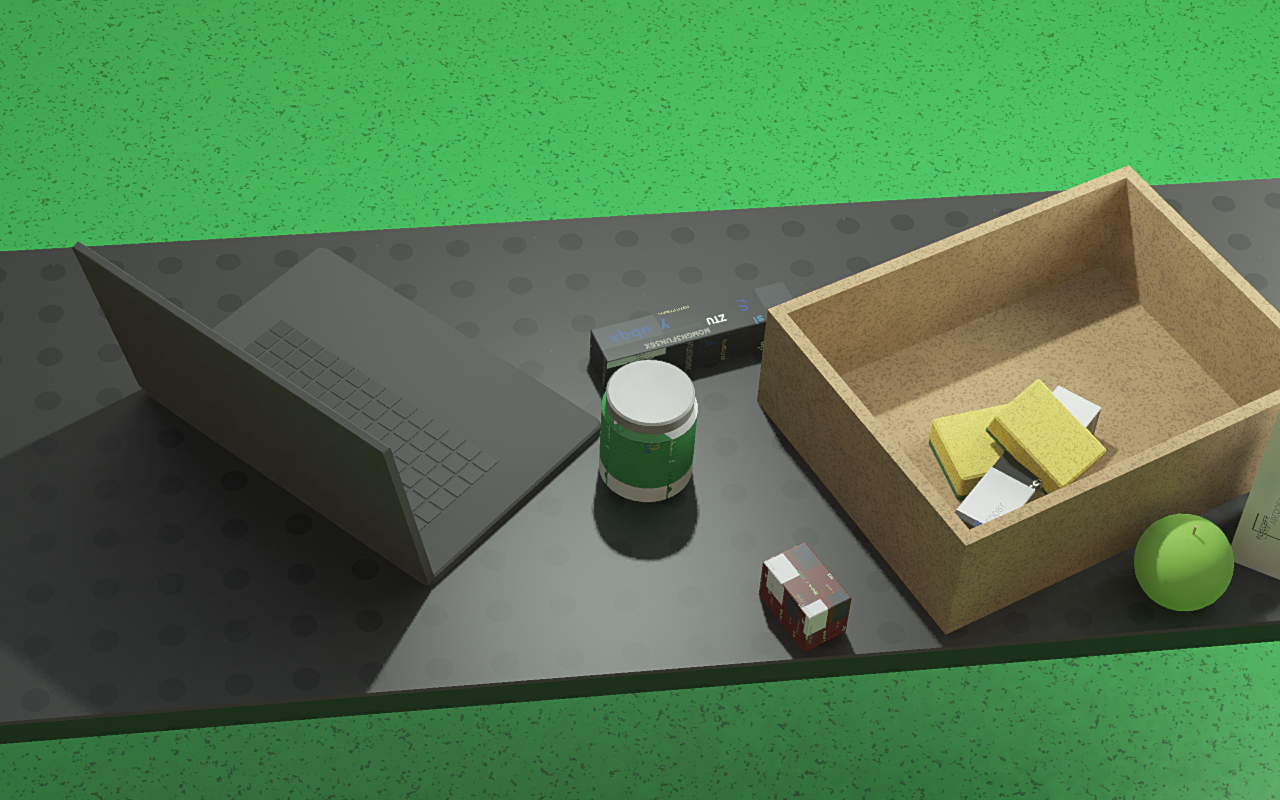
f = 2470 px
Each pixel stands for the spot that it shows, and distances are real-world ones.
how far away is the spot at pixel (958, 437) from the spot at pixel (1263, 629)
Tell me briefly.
Around 0.31 m, point to point.
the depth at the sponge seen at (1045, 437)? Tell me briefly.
Depth: 2.14 m.
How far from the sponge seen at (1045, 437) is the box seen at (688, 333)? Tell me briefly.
0.34 m
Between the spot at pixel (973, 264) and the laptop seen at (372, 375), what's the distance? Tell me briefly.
About 0.56 m apart.
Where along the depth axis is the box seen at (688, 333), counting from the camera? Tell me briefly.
About 2.24 m.
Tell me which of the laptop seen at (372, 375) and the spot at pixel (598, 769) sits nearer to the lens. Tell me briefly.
The laptop seen at (372, 375), it seems.
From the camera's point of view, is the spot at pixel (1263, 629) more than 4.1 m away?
no
